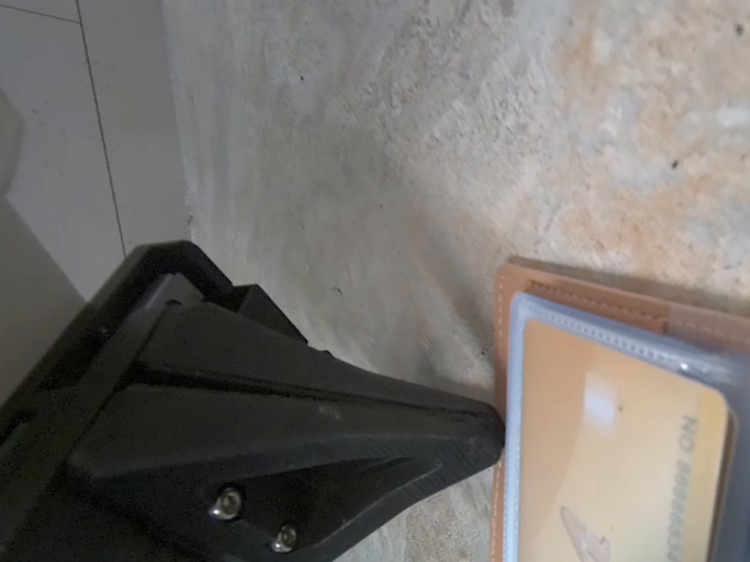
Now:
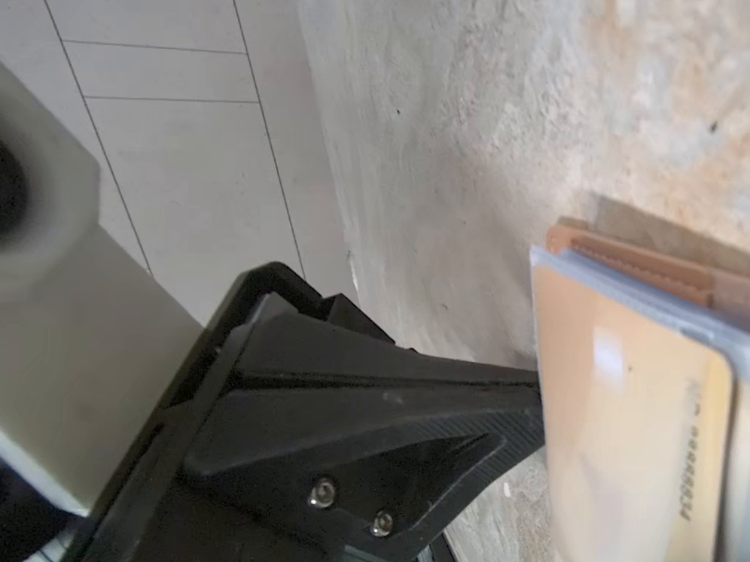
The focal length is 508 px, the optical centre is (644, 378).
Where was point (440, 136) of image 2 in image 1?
[360, 115]
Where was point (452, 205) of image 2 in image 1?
[366, 187]
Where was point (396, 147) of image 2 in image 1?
[292, 114]
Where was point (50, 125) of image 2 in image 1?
moved
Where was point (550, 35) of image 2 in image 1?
[516, 51]
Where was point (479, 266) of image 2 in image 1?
[393, 252]
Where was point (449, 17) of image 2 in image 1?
[391, 2]
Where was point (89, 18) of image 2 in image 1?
out of view
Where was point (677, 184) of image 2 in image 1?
[635, 204]
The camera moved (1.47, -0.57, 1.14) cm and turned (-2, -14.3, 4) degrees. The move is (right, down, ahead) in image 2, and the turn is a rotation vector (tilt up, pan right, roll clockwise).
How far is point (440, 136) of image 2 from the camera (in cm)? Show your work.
Match in image 1: (360, 115)
Lens distortion: small, but non-square pixels can throw off triangulation
Depth ≈ 18.2 cm
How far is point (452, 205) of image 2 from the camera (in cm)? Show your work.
Match in image 1: (366, 187)
Lens distortion: small, but non-square pixels can throw off triangulation
Depth ≈ 18.8 cm
